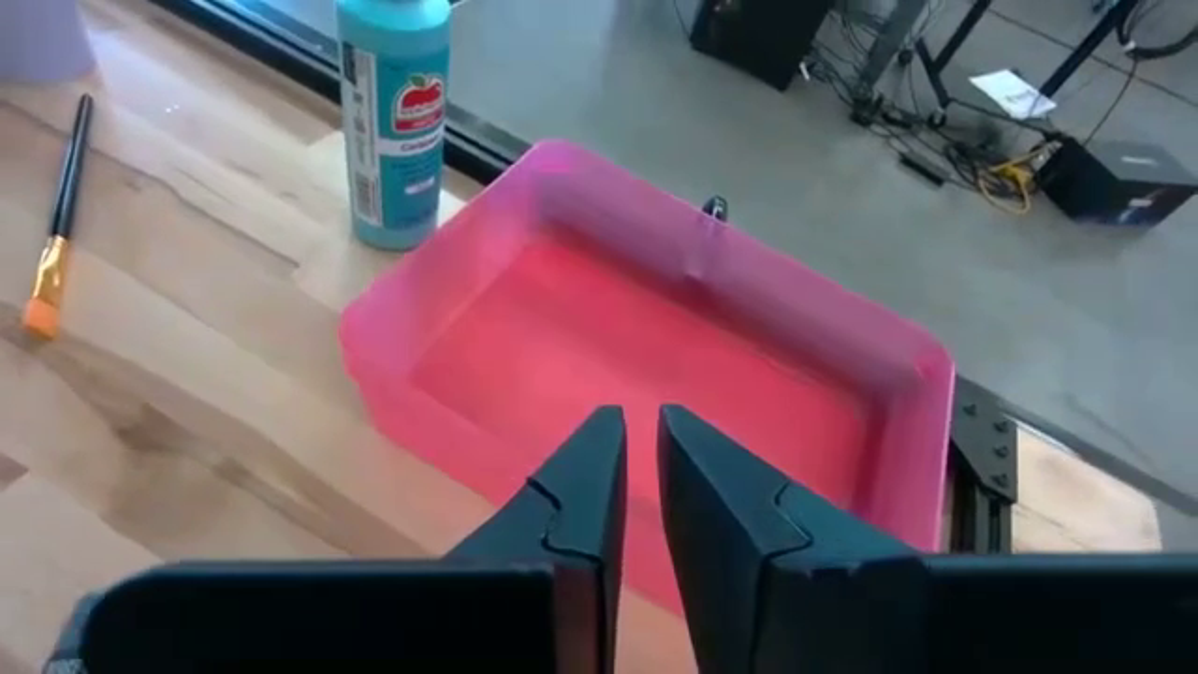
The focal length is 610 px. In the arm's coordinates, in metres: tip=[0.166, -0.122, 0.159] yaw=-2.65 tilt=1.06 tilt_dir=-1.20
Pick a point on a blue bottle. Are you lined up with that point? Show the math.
Blue bottle: at (394, 30)
Going straight down, the gripper lands at: (533, 650)
Gap right in the image ≈ -0.090 m
Gap up in the image ≈ 0.206 m
Image right, in the arm's axes = (cos(yaw), sin(yaw)) = (cos(-2.65), sin(-2.65)) = (-0.882, -0.472)
Image up, in the arm's axes = (-sin(yaw), cos(yaw)) = (0.472, -0.882)
Move = gap right × image right + gap up × image up = -0.090 × (-0.882, -0.472) + 0.206 × (0.472, -0.882) = (0.177, -0.139) m
New position = tip + move = (0.166, -0.122) + (0.177, -0.139) = (0.343, -0.261) m
Length of the move = √(0.177² + (-0.139)²) = 0.225 m
Lined up (within 0.02 m)? 0.225 ≥ 0.02, so no
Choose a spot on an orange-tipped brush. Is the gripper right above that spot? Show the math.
Orange-tipped brush: at (40, 319)
Going straight down, the gripper lands at: (533, 650)
Gap right in the image ≈ -0.233 m
Gap up in the image ≈ 0.121 m
Image right, in the arm's axes = (cos(yaw), sin(yaw)) = (cos(-2.65), sin(-2.65)) = (-0.882, -0.472)
Image up, in the arm's axes = (-sin(yaw), cos(yaw)) = (0.472, -0.882)
Move = gap right × image right + gap up × image up = -0.233 × (-0.882, -0.472) + 0.121 × (0.472, -0.882) = (0.263, 0.003) m
New position = tip + move = (0.166, -0.122) + (0.263, 0.003) = (0.429, -0.119) m
Length of the move = √(0.263² + 0.003²) = 0.263 m
Lined up (within 0.02 m)? 0.263 ≥ 0.02, so no
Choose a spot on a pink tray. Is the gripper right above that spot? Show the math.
Pink tray: at (584, 298)
Going straight down, the gripper lands at: (533, 650)
Gap right in the image ≈ 0.019 m
Gap up in the image ≈ 0.193 m
Image right, in the arm's axes = (cos(yaw), sin(yaw)) = (cos(-2.65), sin(-2.65)) = (-0.882, -0.472)
Image up, in the arm's axes = (-sin(yaw), cos(yaw)) = (0.472, -0.882)
Move = gap right × image right + gap up × image up = 0.019 × (-0.882, -0.472) + 0.193 × (0.472, -0.882) = (0.074, -0.179) m
New position = tip + move = (0.166, -0.122) + (0.074, -0.179) = (0.240, -0.301) m
Length of the move = √(0.074² + (-0.179)²) = 0.194 m
Lined up (within 0.02 m)? 0.194 ≥ 0.02, so no
